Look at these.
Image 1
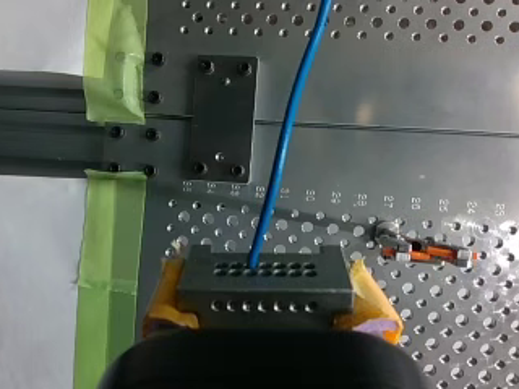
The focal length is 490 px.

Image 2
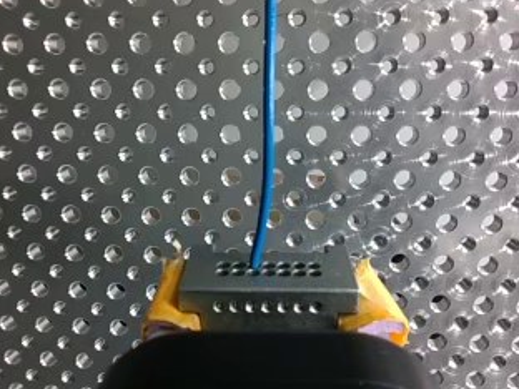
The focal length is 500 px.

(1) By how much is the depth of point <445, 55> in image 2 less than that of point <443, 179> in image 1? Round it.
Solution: 0.15 metres.
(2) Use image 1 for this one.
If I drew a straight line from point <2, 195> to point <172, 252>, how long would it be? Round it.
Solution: 0.16 metres.
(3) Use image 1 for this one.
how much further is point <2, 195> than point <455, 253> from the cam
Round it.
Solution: 0.20 metres.
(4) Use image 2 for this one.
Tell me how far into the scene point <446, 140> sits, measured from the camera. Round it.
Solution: 0.23 metres.
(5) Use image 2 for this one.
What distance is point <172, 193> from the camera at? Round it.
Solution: 0.24 metres.
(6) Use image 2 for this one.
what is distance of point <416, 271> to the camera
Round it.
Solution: 0.24 metres.
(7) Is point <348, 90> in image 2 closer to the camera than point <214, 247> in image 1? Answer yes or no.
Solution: Yes.
